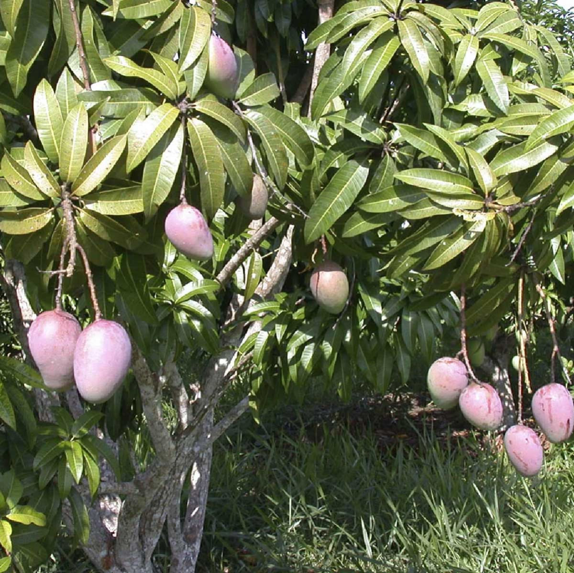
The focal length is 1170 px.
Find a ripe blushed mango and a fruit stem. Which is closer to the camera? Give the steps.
Ripe blushed mango: pixel (101, 360), depth ≈ 165.6 cm
Fruit stem: pixel (551, 332), depth ≈ 195.4 cm
Depths: 165.6 < 195.4
Answer: ripe blushed mango
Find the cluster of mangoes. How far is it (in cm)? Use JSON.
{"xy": [80, 354], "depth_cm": 166.2}
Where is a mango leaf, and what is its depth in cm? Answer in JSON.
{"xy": [207, 165], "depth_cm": 181.9}
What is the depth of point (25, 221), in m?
1.808
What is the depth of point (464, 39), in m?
2.150
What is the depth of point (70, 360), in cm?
168.9
